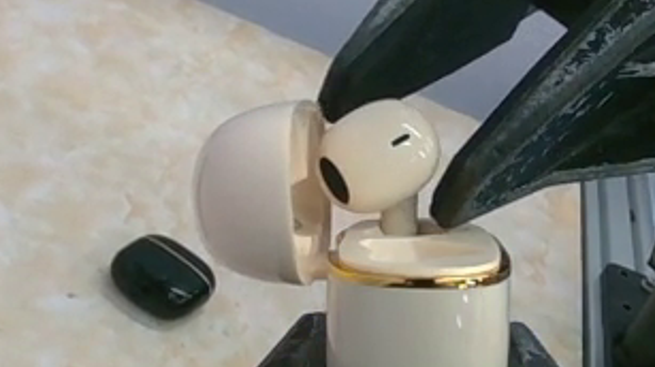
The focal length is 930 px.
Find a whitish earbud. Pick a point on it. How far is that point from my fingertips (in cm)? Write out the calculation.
Where the fingertips would meet: at (411, 346), depth: about 14.9 cm
Whitish earbud: at (380, 146), depth: about 12.9 cm
Forward = object depth - fingertip depth = 12.9 - 14.9 = -2.0 cm
Right of the fingertips: about -0.4 cm
Down from the fingertips: about -3.0 cm
Straight-line distance = sqrt(forward^2 + right^2 + down^2) = sqrt((-2.0)^2 + (-0.4)^2 + (-3.0)^2) = 3.6 cm
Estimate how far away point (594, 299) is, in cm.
67.0
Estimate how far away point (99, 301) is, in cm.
49.4
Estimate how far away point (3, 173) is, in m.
0.54
